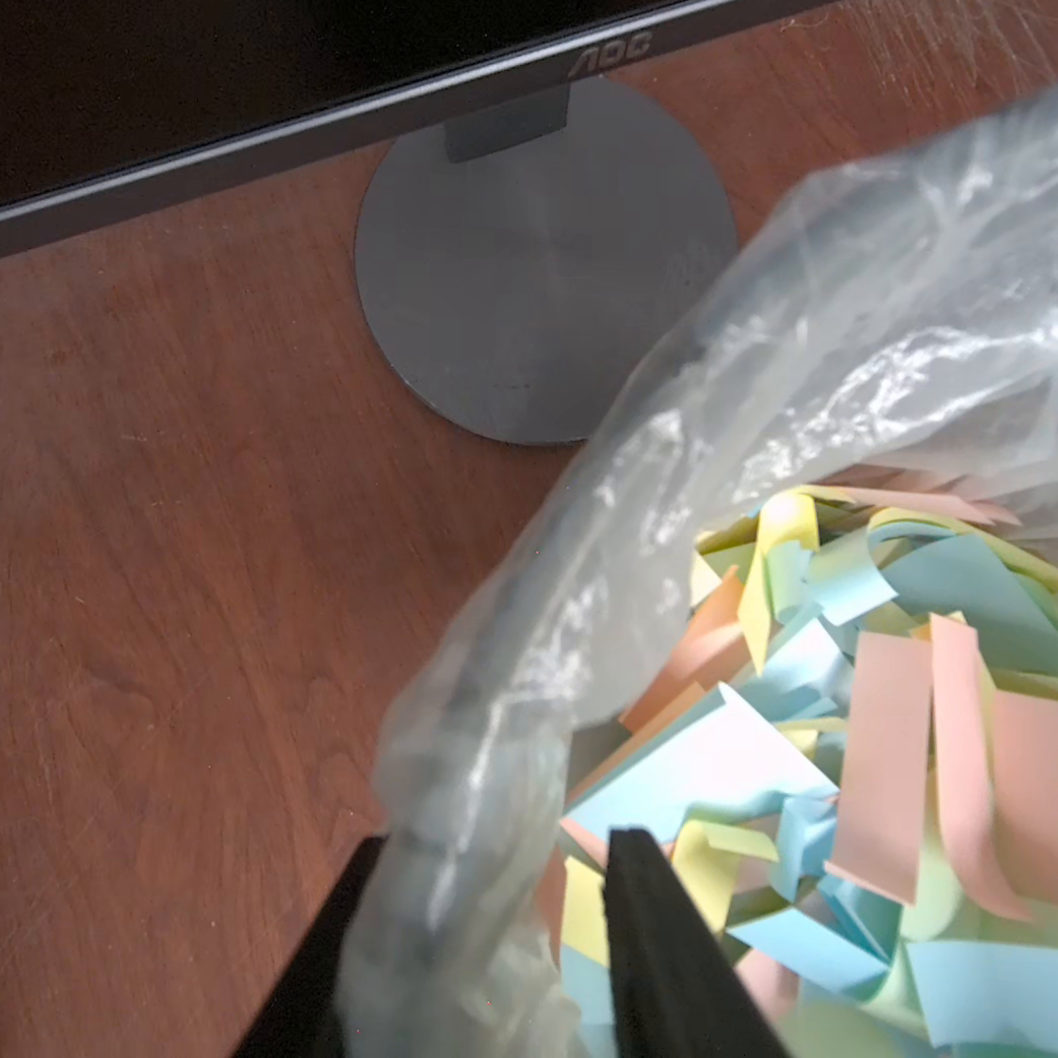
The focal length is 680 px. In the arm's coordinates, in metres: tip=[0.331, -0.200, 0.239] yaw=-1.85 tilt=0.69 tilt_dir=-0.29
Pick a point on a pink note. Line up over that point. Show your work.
Pink note: pixel (883, 785)
Spot straight below the gripper: (516, 840)
Offset right in the picture ≈ 0.092 m
Offset up in the picture ≈ -0.010 m (measured in the arm's xy plane; from this camera angle, the point appears above the landing spot)
Picture right, in the arm's axes = (cos(yaw), sin(yaw)) = (cos(-1.85), sin(-1.85)) = (-0.276, -0.961)
Picture up, in the arm's axes = (-sin(yaw), cos(yaw)) = (0.961, -0.276)
Move = offset right × picture right + offset up × picture up = 0.092 × (-0.276, -0.961) + (-0.010) × (0.961, -0.276) = (-0.035, -0.086) m
New position = tip + move = (0.331, -0.200) + (-0.035, -0.086) = (0.296, -0.286) m
Distance to move = √((-0.035)² + (-0.086)²) = 0.093 m
Already lined up (within 0.02 m)? 0.093 ≥ 0.02, so no
